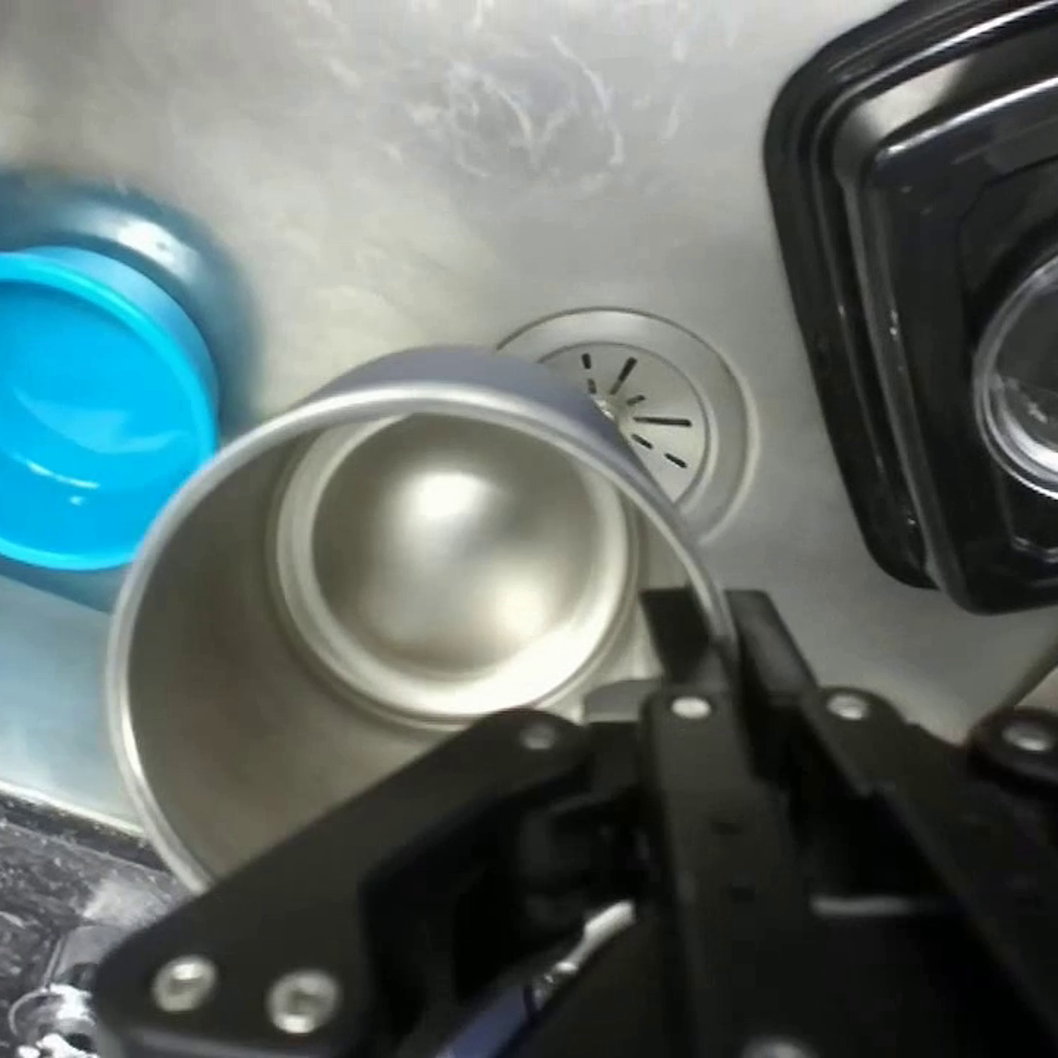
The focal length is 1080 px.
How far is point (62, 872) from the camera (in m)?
0.343
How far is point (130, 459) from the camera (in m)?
0.401
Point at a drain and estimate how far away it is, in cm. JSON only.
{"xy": [654, 376], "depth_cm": 39.5}
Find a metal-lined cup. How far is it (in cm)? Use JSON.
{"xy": [393, 570], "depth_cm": 22.9}
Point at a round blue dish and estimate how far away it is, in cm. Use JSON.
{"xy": [40, 365], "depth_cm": 38.2}
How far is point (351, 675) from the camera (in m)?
0.225
